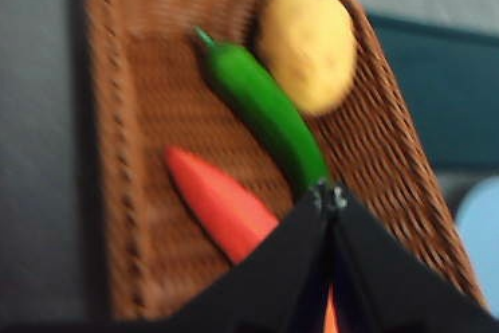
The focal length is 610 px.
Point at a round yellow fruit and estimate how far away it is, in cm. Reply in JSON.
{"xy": [307, 44], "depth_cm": 38.1}
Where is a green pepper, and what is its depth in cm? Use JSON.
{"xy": [267, 110], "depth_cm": 37.1}
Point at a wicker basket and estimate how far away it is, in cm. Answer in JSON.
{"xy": [130, 159], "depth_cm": 27.6}
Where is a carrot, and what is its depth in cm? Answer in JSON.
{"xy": [224, 202], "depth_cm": 32.0}
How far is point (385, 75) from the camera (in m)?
0.41
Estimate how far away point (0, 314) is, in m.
0.27
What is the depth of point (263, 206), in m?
0.33
